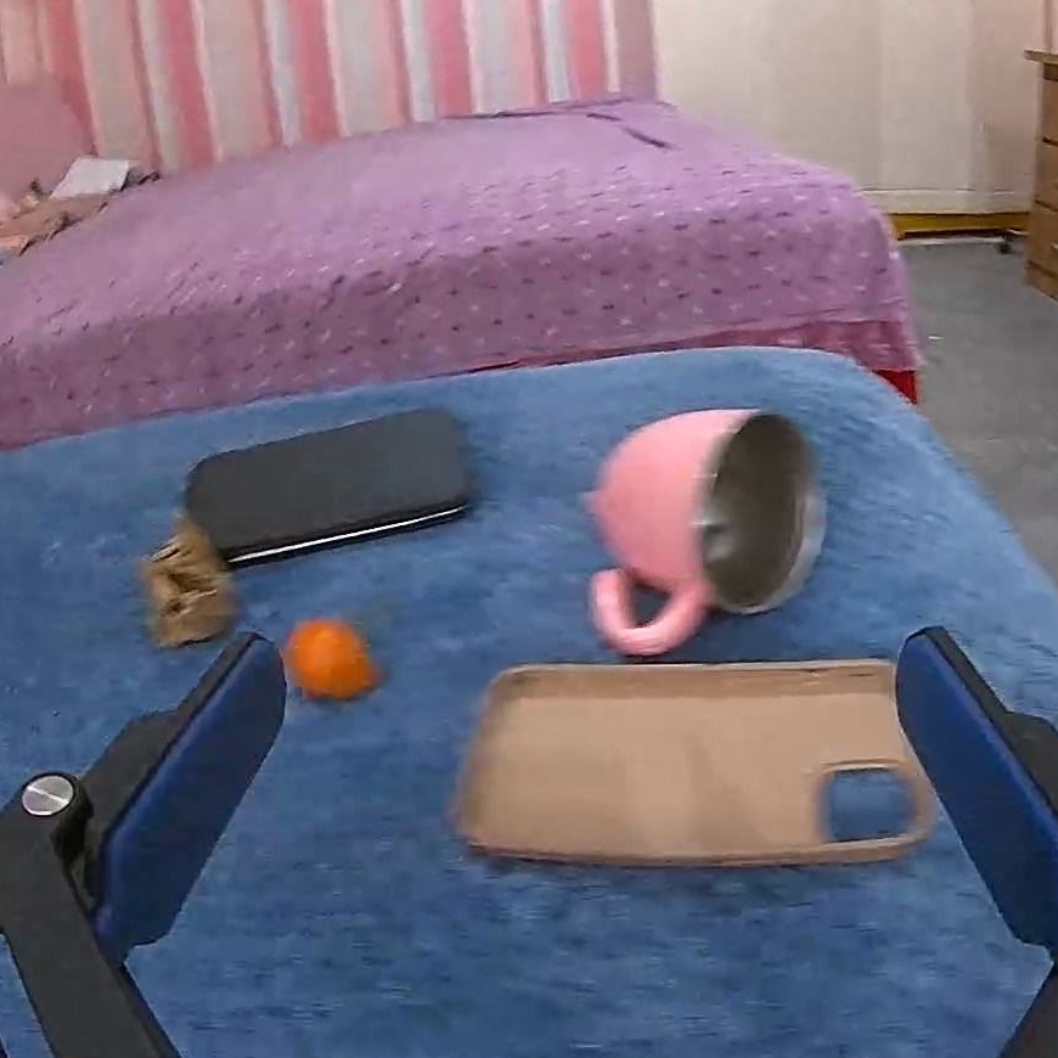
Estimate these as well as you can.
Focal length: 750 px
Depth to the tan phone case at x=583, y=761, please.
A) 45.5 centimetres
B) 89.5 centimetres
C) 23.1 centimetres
C
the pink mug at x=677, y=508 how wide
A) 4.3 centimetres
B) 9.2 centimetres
B
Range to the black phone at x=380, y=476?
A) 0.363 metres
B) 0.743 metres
A
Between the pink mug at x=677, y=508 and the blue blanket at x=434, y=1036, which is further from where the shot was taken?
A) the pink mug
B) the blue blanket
A
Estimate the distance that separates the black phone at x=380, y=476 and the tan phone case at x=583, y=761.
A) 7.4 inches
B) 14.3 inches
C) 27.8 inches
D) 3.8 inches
A
